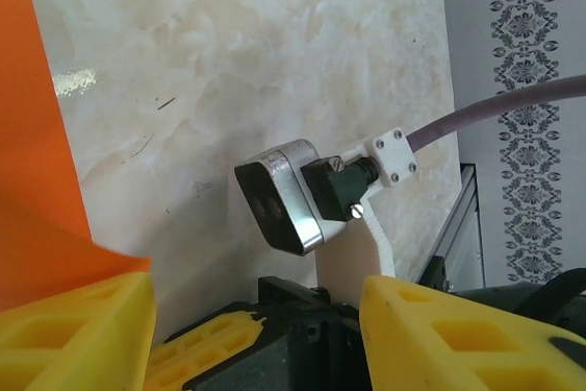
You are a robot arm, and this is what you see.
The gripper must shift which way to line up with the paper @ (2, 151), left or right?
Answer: left
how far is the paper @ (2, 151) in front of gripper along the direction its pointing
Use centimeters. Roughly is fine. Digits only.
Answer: 4
